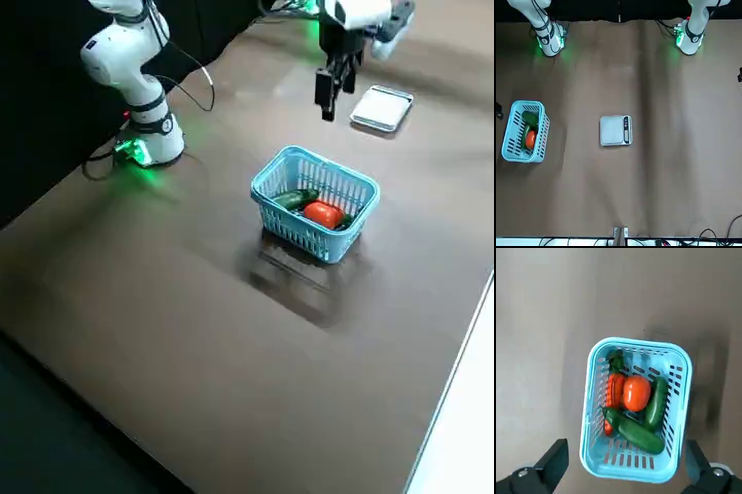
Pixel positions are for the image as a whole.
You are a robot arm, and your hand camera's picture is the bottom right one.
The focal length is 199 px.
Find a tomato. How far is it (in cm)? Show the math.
Location: (637, 392)
Edge pixels: (635, 411), (638, 375)
Apparent size = sqrt((638 - 635)^2 + (411 - 375)^2) = 36 px
True size: about 8.5 cm
Depth = focal length * true size / apparent size = 199 * 8.5 / 36 = 47.0 cm
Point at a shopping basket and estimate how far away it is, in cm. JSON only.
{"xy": [679, 401], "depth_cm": 39.9}
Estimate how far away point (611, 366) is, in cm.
51.1
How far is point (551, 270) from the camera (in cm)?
50.4
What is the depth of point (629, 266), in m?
0.51
